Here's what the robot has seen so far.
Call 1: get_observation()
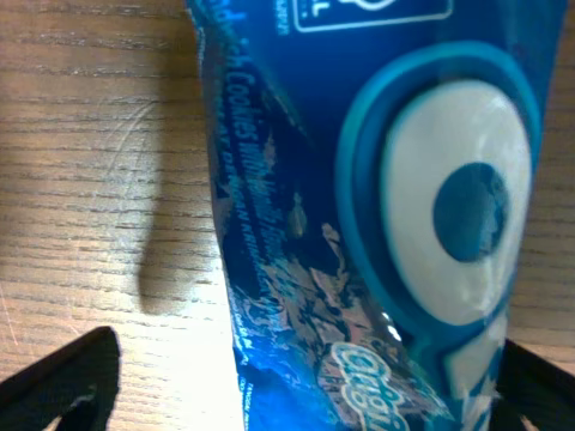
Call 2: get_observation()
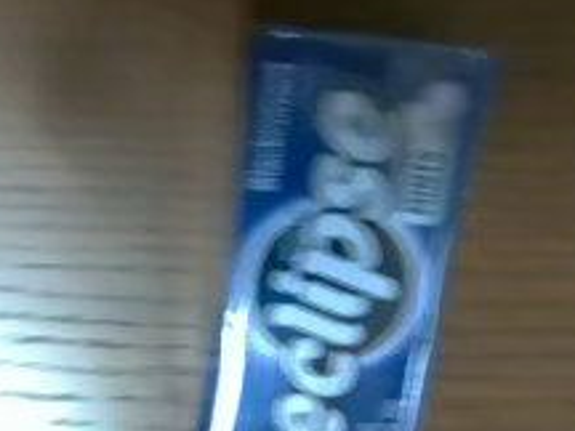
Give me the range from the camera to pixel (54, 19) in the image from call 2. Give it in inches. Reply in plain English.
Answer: The camera is separated from pixel (54, 19) in the image from call 2 by 5.9 inches.
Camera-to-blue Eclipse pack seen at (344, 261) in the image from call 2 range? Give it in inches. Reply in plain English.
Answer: The distance from the camera to the blue Eclipse pack seen at (344, 261) in the image from call 2 is 5.6 inches.
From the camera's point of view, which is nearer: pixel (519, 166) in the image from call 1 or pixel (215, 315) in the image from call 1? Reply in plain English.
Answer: Pixel (519, 166) in the image from call 1 and pixel (215, 315) in the image from call 1 differ in depth, and the closer of them is pixel (519, 166) in the image from call 1.
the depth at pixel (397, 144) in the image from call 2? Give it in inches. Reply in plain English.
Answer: Relative to the camera, pixel (397, 144) in the image from call 2 sits at a depth of 5.5 inches.
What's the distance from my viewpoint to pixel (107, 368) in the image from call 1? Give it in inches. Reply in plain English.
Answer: Pixel (107, 368) in the image from call 1 is at a depth of 3.6 inches.
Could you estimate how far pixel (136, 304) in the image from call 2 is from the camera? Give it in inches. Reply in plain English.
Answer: The depth of pixel (136, 304) in the image from call 2 is 6.5 inches.
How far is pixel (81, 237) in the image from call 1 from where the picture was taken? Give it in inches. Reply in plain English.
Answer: Pixel (81, 237) in the image from call 1 appears at a camera distance of 3.8 inches.
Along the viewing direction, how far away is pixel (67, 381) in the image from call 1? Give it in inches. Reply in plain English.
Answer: Pixel (67, 381) in the image from call 1 is at a depth of 3.0 inches.
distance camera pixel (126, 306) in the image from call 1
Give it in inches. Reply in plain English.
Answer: The z-distance from the camera to pixel (126, 306) in the image from call 1 is 4.1 inches.
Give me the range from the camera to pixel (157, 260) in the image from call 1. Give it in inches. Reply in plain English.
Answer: The camera depth at pixel (157, 260) in the image from call 1 is 3.8 inches.
